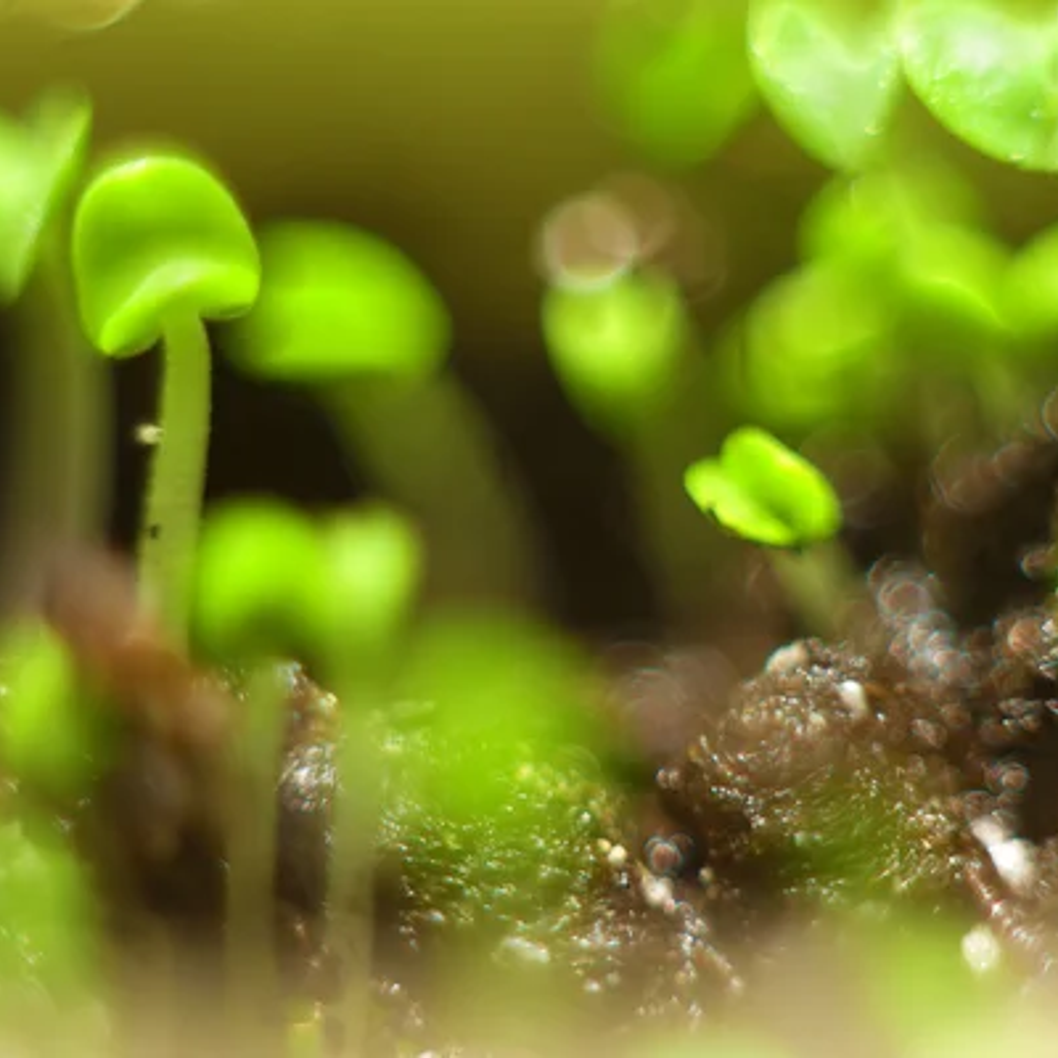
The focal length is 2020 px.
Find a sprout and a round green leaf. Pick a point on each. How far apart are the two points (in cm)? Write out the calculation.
Sprout: at (162, 297), depth: about 6.1 cm
Round green leaf: at (339, 310), depth: about 6.9 cm
Difference across the image: about 0.4 cm
Depth difference = 6.9 - 6.1 = 0.8 cm
Straight-line distance = sqrt(difference across the image^2 + depth difference^2) = sqrt(0.4^2 + 0.8^2) = 0.9 cm
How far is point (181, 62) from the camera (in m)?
0.077
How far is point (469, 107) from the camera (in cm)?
7.9
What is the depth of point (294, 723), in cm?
6.9
